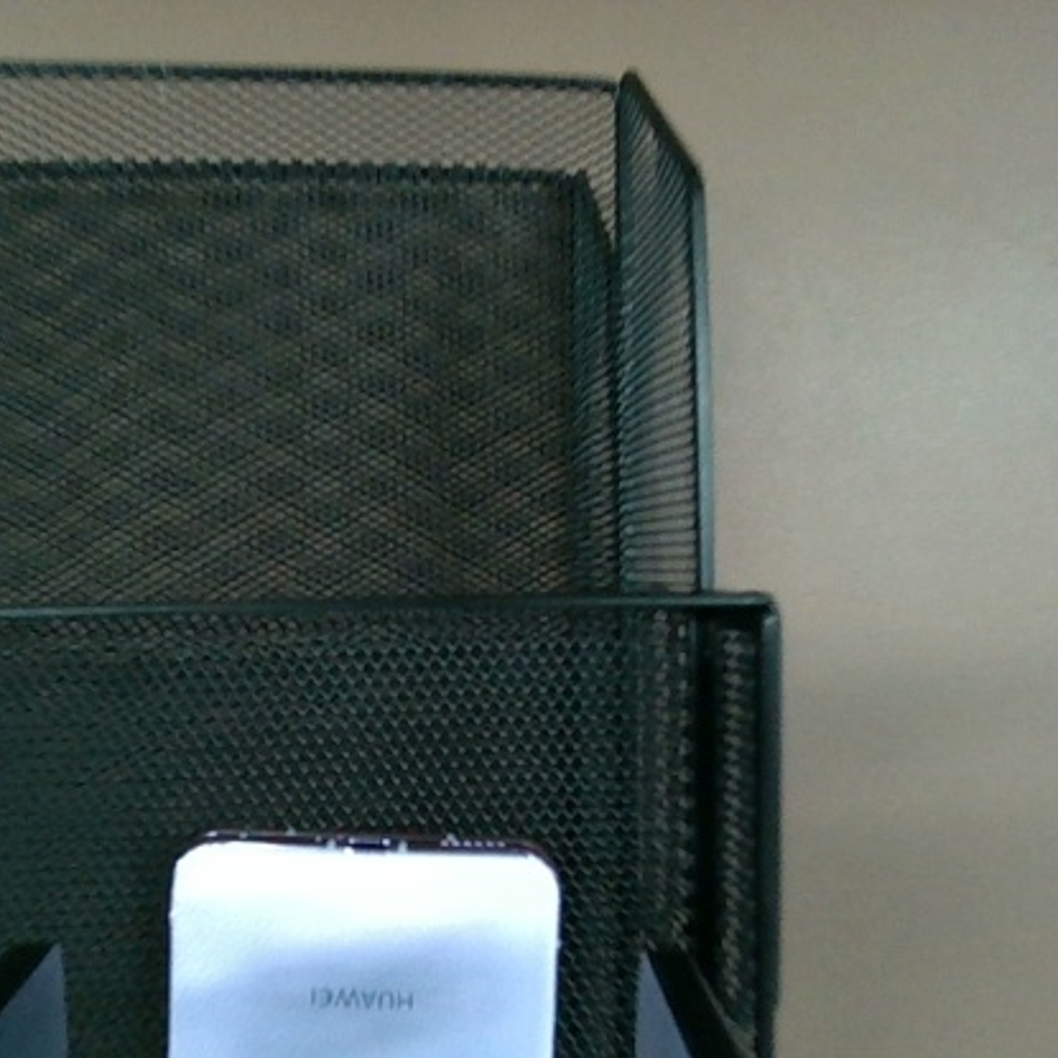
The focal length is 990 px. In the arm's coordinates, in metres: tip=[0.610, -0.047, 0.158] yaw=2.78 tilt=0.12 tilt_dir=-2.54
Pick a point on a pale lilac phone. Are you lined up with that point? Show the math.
Pale lilac phone: at (363, 1033)
Where the gripper would land: (358, 933)
Gap right in the picture: about 0.000 m
Gap up in the picture: about -0.019 m
Picture right, in the arm's axes = (cos(yaw), sin(yaw)) = (cos(2.78), sin(2.78)) = (-0.935, 0.354)
Picture up, in the arm's axes = (-sin(yaw), cos(yaw)) = (-0.354, -0.935)
Move = gap right * picture right + gap up * picture up = 0.000 * (-0.935, 0.354) + (-0.019) * (-0.354, -0.935) = (0.007, 0.018) m
Goal = tip + move = (0.610, -0.047) + (0.007, 0.018) = (0.617, -0.029) m
Distance to move = sqrt(0.007^2 + 0.018^2) = 0.019 m
Lined up (within 0.02 m)? 0.019 < 0.02, so yes
